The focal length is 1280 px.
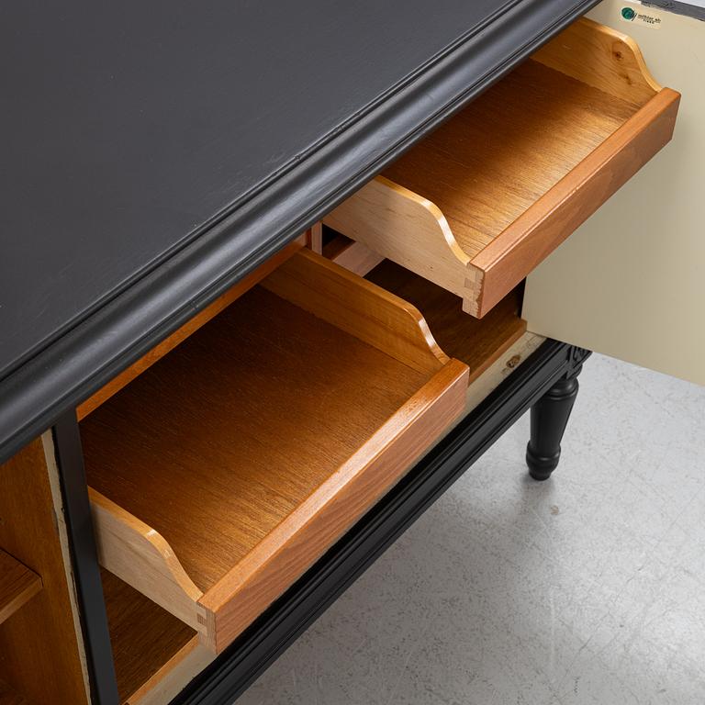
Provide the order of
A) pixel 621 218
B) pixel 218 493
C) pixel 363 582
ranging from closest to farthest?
pixel 218 493 < pixel 621 218 < pixel 363 582

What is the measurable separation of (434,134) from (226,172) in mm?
366

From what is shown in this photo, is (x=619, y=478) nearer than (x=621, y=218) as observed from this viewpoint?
No

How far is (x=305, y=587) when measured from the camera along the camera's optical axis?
1.16m

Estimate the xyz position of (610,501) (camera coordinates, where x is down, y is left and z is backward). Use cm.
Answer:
(19, -34, -167)

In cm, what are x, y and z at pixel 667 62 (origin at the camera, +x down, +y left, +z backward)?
(-25, -28, -112)

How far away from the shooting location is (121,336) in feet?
2.40

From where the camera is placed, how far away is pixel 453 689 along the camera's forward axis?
57.1 inches

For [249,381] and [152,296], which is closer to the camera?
[152,296]

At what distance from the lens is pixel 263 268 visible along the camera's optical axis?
98cm

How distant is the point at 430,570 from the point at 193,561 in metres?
0.75

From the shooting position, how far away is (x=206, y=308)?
823 millimetres

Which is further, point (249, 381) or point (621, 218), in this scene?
point (621, 218)

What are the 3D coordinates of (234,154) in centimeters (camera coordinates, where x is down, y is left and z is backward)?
(-13, 8, -84)

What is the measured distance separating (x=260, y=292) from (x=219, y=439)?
0.18 m

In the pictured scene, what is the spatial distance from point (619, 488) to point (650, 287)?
474 millimetres

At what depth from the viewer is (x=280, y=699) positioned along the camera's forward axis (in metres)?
1.45

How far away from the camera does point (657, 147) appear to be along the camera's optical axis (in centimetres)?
109

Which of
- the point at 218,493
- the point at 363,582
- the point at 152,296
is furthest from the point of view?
the point at 363,582

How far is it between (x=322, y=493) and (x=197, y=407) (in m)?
0.18

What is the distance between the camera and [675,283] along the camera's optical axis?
1.26m

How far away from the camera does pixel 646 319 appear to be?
1308 millimetres

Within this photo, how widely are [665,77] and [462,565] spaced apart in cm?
70
